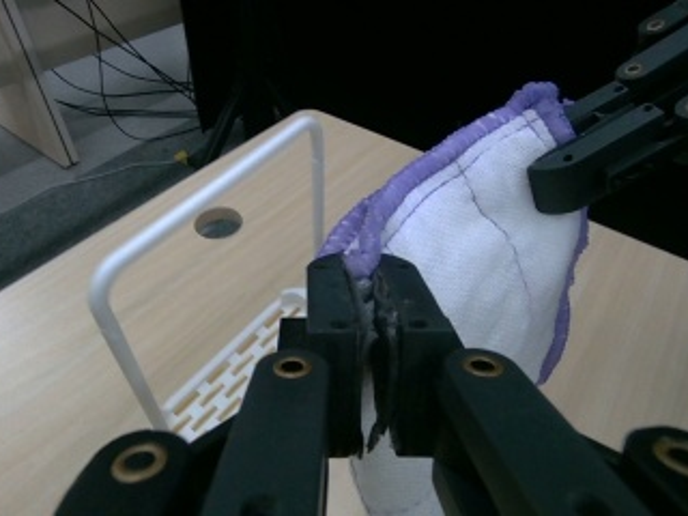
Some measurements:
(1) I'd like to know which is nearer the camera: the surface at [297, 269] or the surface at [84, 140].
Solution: The surface at [297, 269]
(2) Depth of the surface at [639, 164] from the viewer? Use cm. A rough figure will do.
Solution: About 15 cm
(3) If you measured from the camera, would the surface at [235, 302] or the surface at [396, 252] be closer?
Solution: The surface at [396, 252]
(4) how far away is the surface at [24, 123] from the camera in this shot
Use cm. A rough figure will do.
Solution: About 154 cm
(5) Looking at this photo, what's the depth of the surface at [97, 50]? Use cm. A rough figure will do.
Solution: About 145 cm
